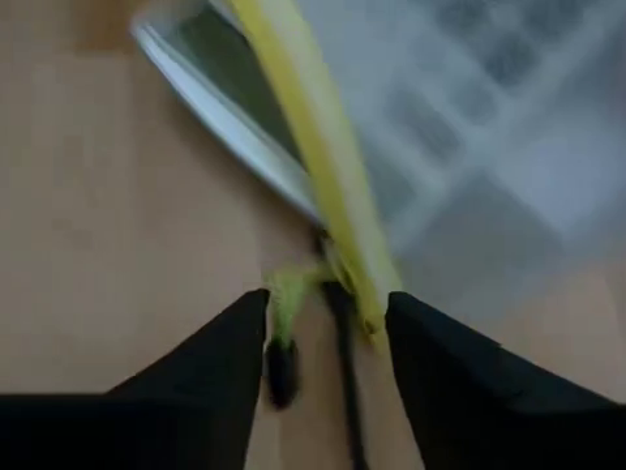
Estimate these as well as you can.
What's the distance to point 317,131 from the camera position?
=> 12.5 cm
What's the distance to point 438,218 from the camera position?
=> 16.4 cm
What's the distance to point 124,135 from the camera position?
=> 15.8 cm
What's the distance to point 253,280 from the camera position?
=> 14.9 cm
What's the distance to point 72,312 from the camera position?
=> 13.8 cm
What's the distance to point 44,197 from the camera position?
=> 14.7 cm
